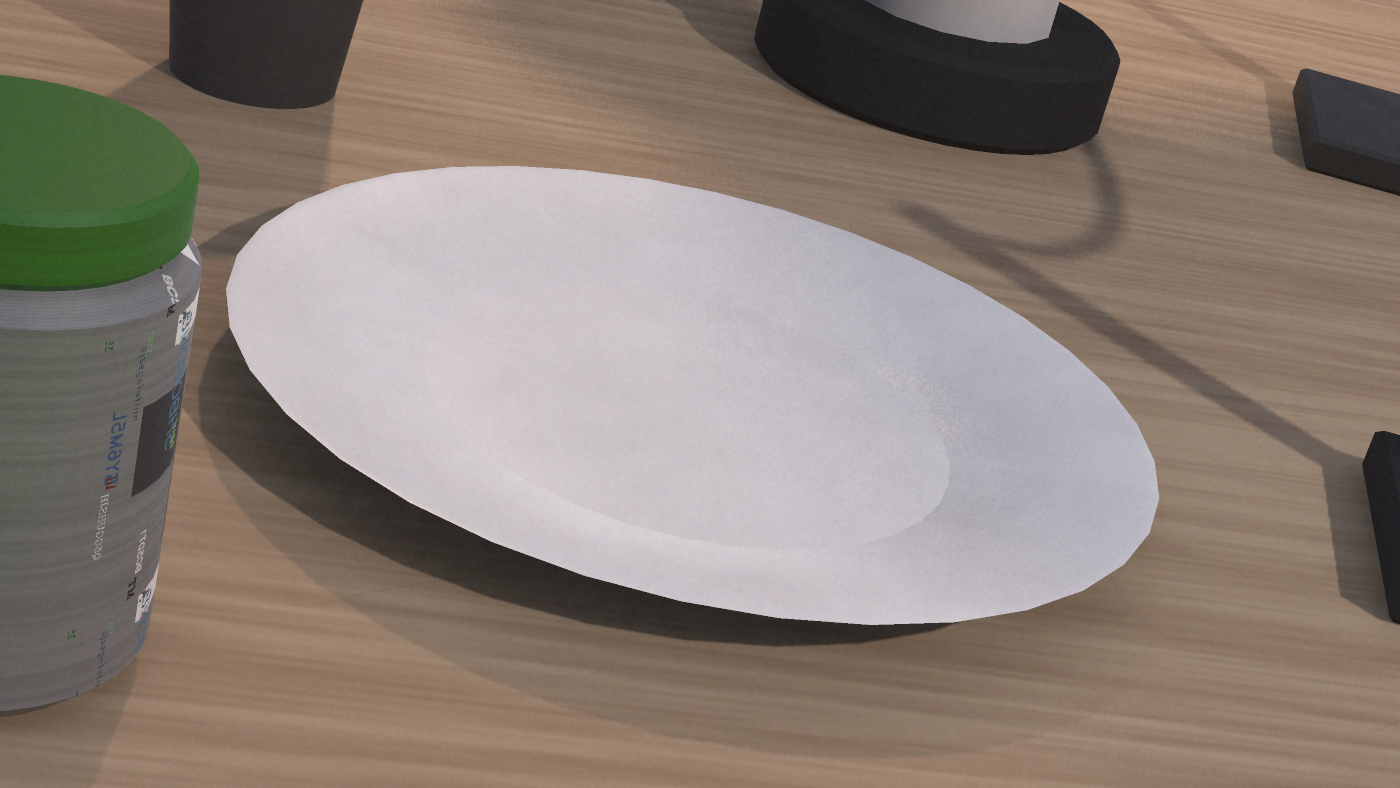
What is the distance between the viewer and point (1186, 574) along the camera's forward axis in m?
0.60

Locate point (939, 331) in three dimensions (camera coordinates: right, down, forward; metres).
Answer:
(0.070, -0.018, 0.676)

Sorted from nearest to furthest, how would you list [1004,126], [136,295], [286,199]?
[136,295]
[286,199]
[1004,126]

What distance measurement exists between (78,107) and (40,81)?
13 millimetres

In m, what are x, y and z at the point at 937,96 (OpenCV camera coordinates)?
(0.088, -0.110, 0.857)

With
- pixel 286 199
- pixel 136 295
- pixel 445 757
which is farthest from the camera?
pixel 286 199

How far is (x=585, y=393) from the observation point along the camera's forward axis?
60.6 centimetres

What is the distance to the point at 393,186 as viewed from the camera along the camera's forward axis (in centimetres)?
66.6

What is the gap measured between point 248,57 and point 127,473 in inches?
13.25

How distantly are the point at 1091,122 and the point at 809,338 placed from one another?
0.27 meters

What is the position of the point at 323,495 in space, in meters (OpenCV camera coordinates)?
(-0.087, 0.024, 0.537)

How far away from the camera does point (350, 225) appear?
2.099ft

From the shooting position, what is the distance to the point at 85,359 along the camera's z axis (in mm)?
402

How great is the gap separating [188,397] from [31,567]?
150 mm

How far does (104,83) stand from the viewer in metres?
0.73

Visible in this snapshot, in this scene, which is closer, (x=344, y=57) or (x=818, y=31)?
(x=344, y=57)

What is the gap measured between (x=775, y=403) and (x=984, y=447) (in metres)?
0.06

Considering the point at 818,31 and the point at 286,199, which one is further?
the point at 818,31

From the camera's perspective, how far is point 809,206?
2.554ft

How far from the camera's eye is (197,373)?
0.58 meters

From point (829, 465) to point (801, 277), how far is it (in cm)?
10.6

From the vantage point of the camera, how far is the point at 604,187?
0.70 meters

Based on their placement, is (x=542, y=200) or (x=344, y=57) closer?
(x=542, y=200)
